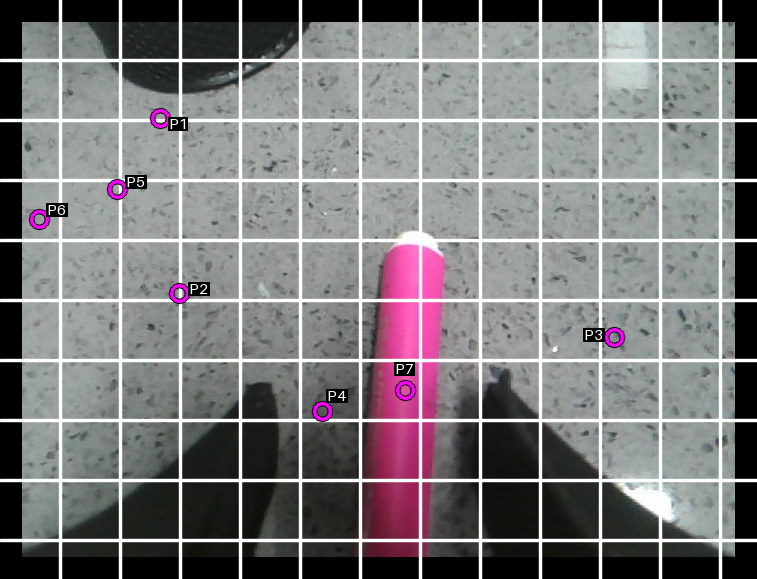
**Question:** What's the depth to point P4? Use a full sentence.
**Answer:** The estimated depth of point P4 from the camera is 5 inches.

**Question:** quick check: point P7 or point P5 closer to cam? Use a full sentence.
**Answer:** Of point P7 and point P5, the lower depth value goes to point P7.

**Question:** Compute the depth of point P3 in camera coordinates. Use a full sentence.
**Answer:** Seen from the camera, point P3 lies at a depth of 5 inches.

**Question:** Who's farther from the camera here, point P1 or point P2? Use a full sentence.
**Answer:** Between point P2 and point P1, the one that lies farther from the camera is point P1.

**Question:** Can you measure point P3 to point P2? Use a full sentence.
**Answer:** From point P3 to point P2 it is 5 inches.

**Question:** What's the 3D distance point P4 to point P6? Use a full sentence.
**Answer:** Going straight from point P4 to point P6 covers 4 inches.

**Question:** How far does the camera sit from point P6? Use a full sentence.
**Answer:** The camera is separated from point P6 by 7 inches.

